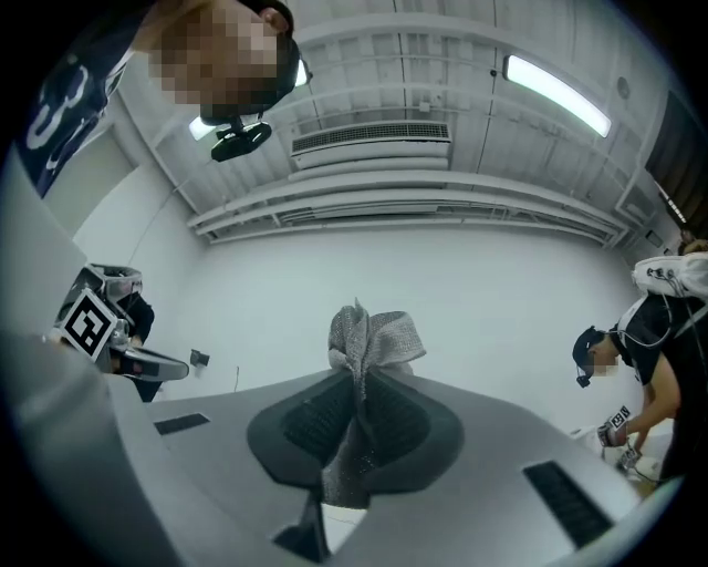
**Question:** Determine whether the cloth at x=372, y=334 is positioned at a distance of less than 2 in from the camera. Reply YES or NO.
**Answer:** NO

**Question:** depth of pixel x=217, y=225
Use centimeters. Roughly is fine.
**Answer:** 175 cm

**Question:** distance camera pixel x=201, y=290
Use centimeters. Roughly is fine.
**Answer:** 169 cm

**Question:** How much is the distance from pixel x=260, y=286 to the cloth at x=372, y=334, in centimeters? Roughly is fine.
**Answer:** 165 cm

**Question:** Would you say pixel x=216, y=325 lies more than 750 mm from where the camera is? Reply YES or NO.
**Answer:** YES

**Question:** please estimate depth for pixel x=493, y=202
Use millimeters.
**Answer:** 1164 mm

